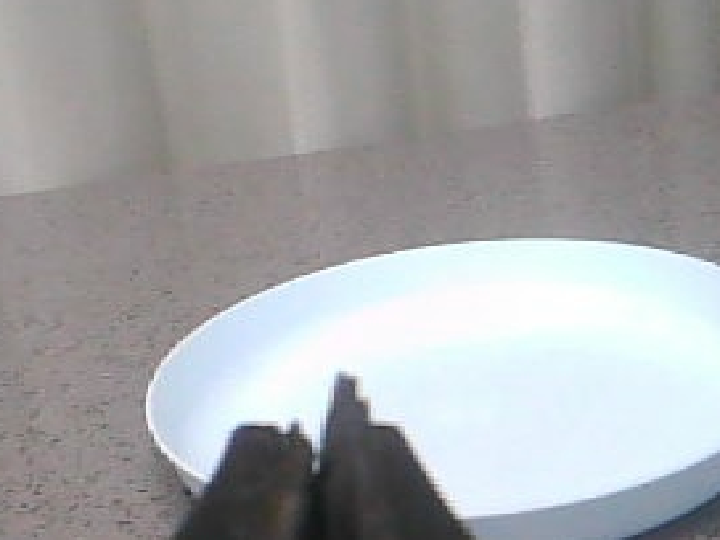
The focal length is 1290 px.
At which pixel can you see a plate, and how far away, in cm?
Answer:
(493, 390), 40 centimeters
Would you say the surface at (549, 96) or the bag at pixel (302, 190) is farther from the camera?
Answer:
not in this picture
